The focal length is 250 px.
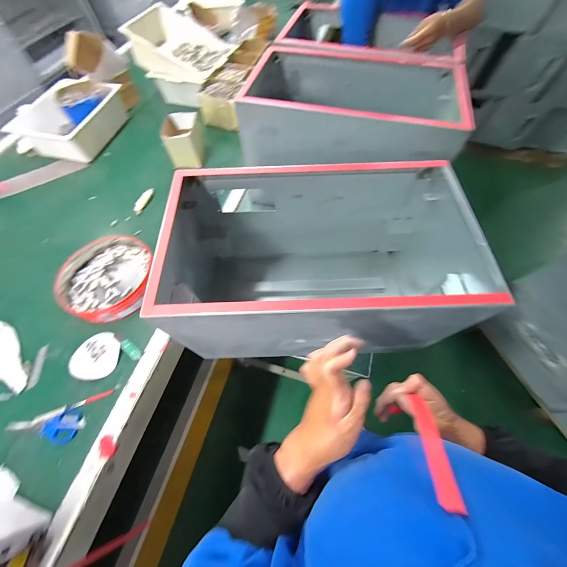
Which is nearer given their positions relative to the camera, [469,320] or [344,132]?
[469,320]

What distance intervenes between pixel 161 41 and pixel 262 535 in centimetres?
167.4

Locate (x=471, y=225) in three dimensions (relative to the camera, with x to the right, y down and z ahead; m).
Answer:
(0.311, -0.096, 0.415)

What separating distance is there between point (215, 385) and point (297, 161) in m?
1.025

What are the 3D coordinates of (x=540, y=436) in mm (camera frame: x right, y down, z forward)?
(1244, 741, 1217)

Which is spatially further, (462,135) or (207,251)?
(207,251)

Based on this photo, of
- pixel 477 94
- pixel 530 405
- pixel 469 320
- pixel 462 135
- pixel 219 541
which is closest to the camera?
pixel 219 541

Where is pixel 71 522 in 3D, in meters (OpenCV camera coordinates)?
(-0.414, 0.467, 0.491)

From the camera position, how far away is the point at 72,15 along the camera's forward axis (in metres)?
1.292

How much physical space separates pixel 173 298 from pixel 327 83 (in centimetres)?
79.2

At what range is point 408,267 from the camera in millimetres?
672

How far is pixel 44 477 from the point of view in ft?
1.757

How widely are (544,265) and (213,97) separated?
1.374 m

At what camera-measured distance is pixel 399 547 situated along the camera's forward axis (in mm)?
192

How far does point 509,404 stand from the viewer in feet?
4.340

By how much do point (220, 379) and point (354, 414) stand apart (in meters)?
1.038

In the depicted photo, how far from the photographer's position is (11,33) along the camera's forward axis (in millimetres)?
1098

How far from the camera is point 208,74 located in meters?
0.997

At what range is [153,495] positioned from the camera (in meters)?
0.978

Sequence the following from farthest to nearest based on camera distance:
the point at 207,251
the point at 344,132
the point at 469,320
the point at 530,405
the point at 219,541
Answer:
the point at 530,405 > the point at 207,251 > the point at 344,132 > the point at 469,320 > the point at 219,541

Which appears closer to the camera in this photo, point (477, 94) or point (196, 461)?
point (196, 461)

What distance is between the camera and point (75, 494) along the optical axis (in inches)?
20.09

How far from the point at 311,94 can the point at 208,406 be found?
4.267ft
